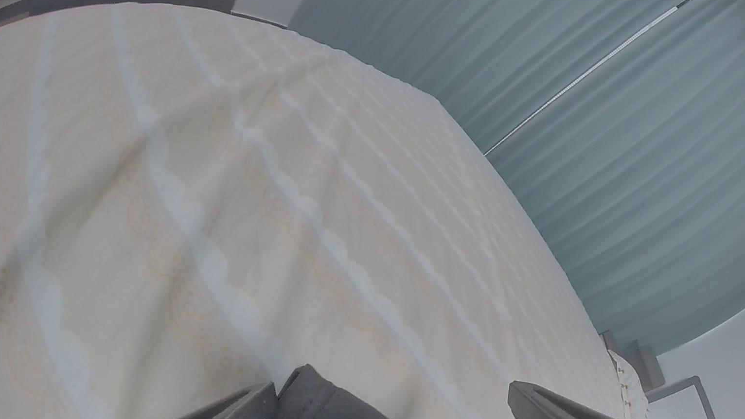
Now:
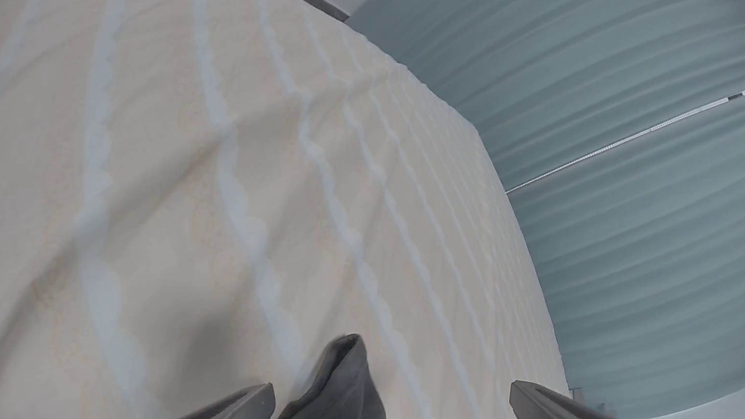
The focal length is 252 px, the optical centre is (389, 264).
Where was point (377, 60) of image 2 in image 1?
[312, 49]
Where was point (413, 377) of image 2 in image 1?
[412, 342]
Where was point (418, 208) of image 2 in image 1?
[383, 172]
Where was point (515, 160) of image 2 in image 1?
[487, 119]
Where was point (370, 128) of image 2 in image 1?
[312, 106]
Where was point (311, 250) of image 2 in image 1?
[259, 223]
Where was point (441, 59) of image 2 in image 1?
[386, 42]
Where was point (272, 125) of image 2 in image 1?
[202, 119]
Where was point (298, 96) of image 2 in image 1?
[227, 91]
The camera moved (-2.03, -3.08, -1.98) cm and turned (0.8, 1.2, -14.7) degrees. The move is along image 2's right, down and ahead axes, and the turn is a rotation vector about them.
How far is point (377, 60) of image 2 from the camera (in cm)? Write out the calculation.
Same point in image 1: (312, 49)
Lens distortion: too large to triangulate
Depth by eye ≈ 36.0 cm
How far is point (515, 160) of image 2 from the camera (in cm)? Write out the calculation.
Same point in image 1: (487, 119)
Lens distortion: too large to triangulate
Depth by eye ≈ 115.1 cm
